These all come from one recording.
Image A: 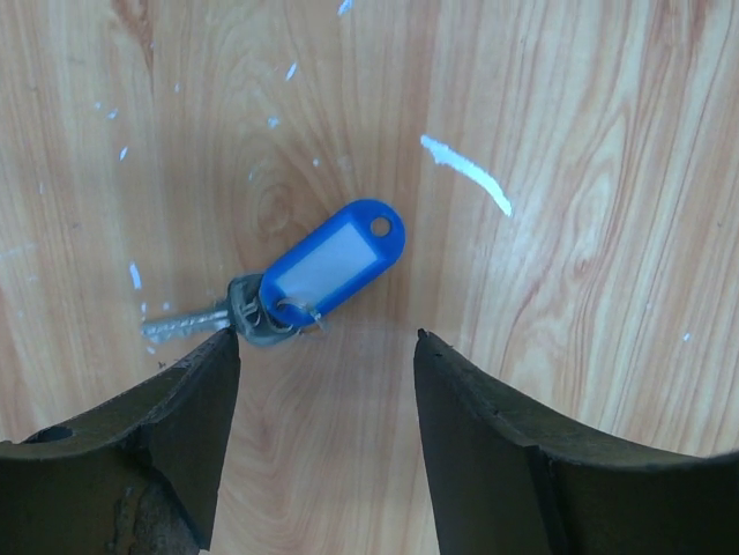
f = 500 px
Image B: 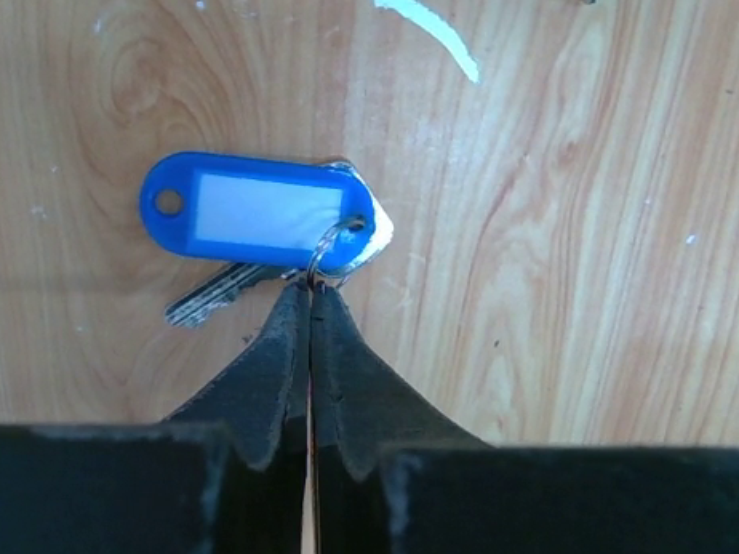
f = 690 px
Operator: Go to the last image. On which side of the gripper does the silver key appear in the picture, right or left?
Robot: left
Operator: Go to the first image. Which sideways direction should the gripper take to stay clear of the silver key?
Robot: right
